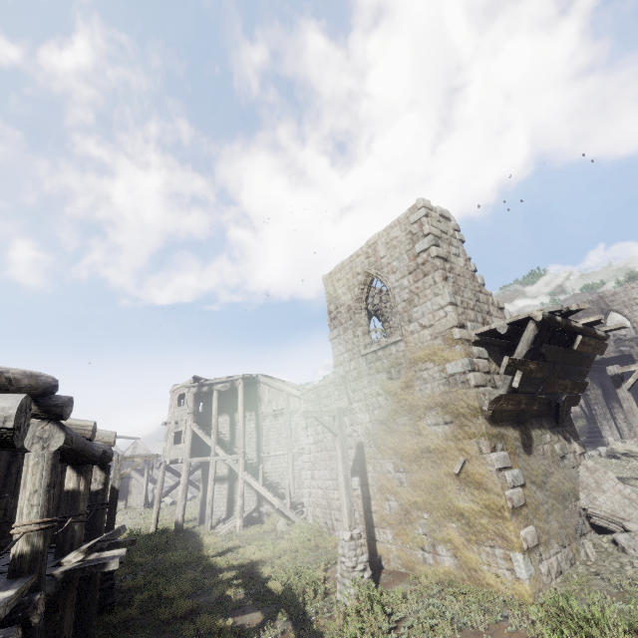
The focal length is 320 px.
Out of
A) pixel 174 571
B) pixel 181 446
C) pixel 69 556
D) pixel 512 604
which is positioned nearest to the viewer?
pixel 69 556

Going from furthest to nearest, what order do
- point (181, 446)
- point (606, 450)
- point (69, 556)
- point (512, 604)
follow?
1. point (181, 446)
2. point (606, 450)
3. point (512, 604)
4. point (69, 556)

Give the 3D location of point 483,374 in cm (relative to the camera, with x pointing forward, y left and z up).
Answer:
(925, -478, -160)

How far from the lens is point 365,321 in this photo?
1285 cm

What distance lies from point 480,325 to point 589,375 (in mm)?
18944

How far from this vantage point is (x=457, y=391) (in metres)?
9.02

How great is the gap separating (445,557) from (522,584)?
200 centimetres

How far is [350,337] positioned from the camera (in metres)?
13.2

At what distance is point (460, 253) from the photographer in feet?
37.2

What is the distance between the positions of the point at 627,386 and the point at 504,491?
25.1ft

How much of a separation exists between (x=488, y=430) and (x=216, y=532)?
1942cm

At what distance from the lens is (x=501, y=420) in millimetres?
8773

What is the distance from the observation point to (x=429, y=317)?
10.2 meters

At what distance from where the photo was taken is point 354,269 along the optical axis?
44.8 ft

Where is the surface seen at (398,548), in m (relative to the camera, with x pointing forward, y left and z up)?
(9.91, -2.46, -7.14)

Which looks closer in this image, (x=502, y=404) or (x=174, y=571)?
(x=502, y=404)

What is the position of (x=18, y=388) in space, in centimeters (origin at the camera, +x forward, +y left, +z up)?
(435, 410, -94)

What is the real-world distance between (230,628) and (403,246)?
12.5m

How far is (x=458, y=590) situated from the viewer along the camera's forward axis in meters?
7.95

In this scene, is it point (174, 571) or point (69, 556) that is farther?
point (174, 571)

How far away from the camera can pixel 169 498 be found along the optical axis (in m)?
30.4

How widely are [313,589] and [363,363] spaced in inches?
289

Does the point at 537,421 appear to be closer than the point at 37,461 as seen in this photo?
No
